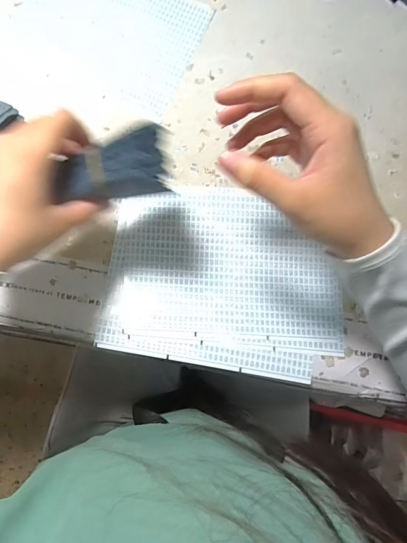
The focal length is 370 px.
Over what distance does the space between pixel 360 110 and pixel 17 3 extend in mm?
399

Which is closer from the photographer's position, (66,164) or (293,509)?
(293,509)

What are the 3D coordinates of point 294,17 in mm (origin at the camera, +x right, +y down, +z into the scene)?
(96, -280, 480)

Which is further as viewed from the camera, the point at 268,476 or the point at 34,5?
the point at 34,5

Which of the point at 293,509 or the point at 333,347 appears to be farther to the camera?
the point at 333,347

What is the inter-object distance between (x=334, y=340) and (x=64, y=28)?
44.2cm

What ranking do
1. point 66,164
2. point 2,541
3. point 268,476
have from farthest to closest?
point 66,164, point 268,476, point 2,541

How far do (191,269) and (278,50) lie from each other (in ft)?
0.896

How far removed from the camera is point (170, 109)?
0.418 m

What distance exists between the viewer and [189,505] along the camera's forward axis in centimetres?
18.6

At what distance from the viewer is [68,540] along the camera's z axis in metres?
0.155

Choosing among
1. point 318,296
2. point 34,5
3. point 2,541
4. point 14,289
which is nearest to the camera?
point 2,541

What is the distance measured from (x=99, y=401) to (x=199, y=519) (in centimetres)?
37.2

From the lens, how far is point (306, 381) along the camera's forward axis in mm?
356

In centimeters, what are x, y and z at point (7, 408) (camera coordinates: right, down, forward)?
(-63.4, 45.0, 108.3)

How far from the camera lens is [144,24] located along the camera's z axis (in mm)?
444

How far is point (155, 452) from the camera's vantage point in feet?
0.737

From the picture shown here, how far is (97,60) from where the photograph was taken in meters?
0.429

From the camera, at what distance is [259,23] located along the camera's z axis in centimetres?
46.8

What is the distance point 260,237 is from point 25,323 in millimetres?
244

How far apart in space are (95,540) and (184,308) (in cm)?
21.9

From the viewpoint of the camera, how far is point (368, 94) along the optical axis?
46.1 centimetres

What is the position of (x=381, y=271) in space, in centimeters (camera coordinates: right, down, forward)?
(11.1, 0.4, 26.3)
